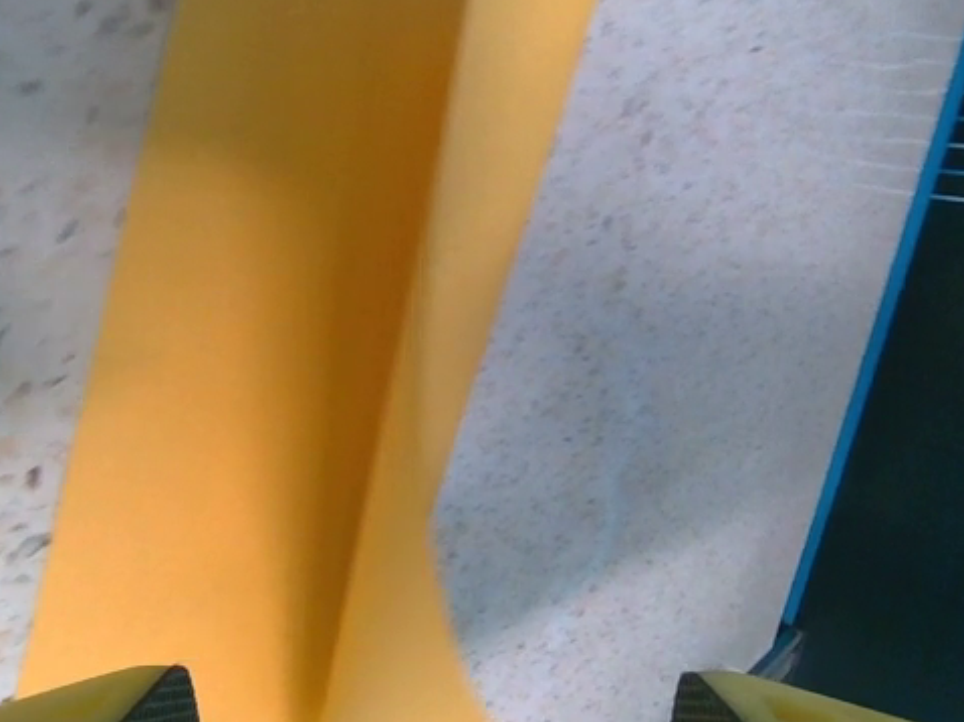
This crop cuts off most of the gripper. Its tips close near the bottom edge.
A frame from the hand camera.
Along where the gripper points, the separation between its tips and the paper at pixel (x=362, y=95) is 95 millimetres.
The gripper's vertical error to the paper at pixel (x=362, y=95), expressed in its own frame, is 60 millimetres up.
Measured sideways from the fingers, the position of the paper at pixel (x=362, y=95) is 14 millimetres to the left.
